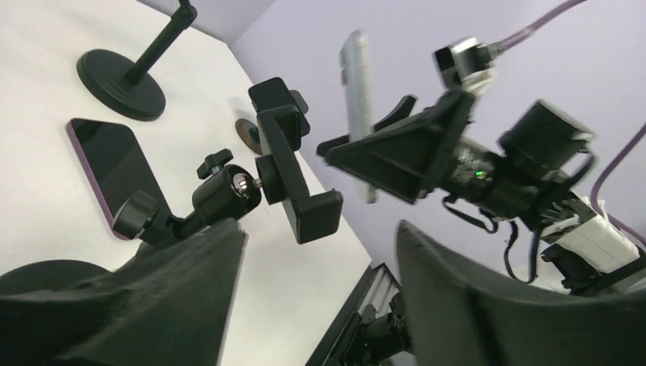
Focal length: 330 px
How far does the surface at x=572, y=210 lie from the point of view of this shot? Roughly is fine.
It's about 329mm away.
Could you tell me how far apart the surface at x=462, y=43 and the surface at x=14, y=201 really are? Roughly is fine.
Roughly 402mm in a straight line.
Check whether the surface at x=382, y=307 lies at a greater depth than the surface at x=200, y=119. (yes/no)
Yes.
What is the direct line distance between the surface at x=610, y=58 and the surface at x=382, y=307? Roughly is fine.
Around 692mm.
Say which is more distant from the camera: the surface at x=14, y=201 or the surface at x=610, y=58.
Probably the surface at x=610, y=58.
